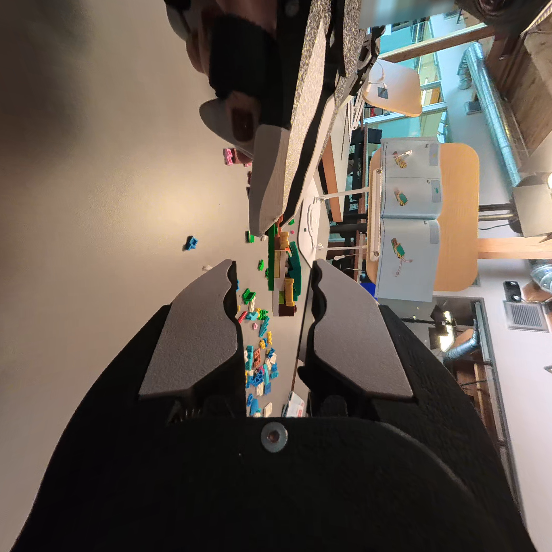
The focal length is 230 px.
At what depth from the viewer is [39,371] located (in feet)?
0.397

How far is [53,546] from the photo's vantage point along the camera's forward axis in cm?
3.6

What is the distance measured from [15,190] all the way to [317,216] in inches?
24.82

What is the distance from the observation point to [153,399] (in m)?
0.060

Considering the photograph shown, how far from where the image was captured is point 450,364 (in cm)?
416.5

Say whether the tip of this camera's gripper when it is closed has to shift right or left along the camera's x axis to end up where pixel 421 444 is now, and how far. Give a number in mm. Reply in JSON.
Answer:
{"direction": "right", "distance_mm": 32}

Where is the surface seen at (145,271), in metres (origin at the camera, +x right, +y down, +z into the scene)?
(-0.099, -0.003, 0.176)

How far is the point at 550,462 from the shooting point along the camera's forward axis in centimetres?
254.0

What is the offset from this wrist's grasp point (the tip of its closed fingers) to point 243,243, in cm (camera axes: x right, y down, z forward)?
(-4.3, -3.4, 16.3)

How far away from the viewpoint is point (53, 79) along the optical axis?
123 millimetres

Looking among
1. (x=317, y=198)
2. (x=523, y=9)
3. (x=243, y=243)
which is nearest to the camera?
(x=523, y=9)

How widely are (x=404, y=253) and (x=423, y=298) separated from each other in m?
0.111

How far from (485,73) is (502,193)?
2.540 metres

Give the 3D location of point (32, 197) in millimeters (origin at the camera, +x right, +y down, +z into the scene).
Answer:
(-122, -39, 117)

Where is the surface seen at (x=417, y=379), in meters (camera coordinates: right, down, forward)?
(0.039, 0.029, 0.065)

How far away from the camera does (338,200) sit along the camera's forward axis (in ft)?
2.570

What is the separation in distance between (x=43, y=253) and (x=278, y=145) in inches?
5.21

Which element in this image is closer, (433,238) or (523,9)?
(523,9)

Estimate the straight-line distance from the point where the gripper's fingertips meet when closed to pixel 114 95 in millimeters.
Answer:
151

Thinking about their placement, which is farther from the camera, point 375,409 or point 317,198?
point 317,198

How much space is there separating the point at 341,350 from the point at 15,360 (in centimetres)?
15.3

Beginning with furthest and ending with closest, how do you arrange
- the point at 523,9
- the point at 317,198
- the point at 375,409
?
the point at 317,198, the point at 523,9, the point at 375,409

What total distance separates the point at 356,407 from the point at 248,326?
0.273 metres

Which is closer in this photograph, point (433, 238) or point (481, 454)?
point (481, 454)

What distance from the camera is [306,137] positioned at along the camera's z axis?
13.8 centimetres

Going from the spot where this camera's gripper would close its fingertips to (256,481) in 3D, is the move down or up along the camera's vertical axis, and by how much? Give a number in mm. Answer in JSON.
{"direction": "down", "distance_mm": 48}

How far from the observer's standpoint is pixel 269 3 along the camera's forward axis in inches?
3.54
